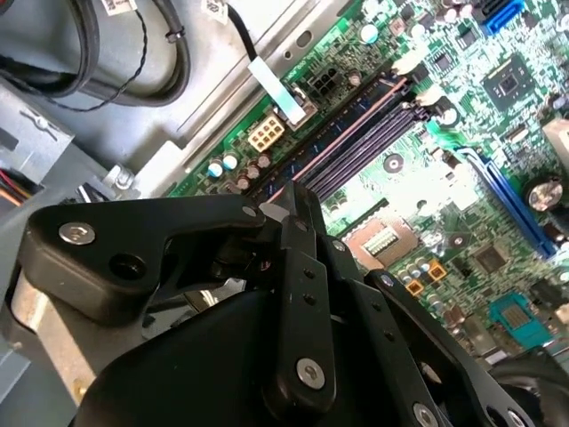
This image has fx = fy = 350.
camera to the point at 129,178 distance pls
0.20 meters
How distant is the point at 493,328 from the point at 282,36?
0.25 meters
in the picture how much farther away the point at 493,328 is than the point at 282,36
0.07 meters
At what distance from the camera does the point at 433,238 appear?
0.23 meters
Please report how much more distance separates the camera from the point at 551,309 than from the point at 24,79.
0.08 meters
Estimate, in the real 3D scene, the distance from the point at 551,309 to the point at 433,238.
0.10 meters
